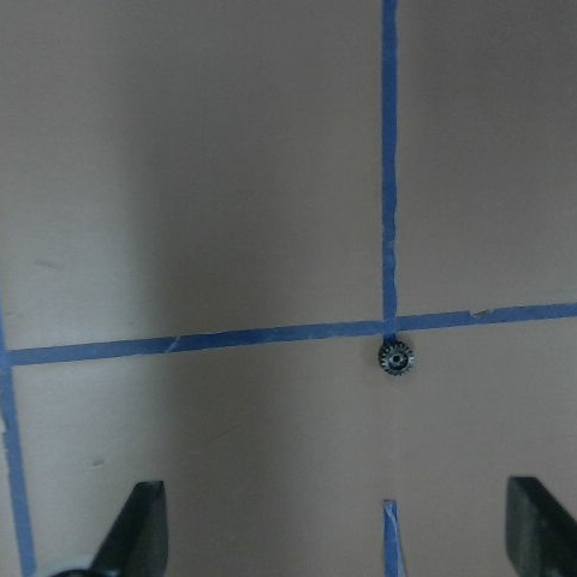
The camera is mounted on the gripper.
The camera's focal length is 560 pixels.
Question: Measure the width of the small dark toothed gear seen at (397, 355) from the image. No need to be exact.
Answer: 2 centimetres

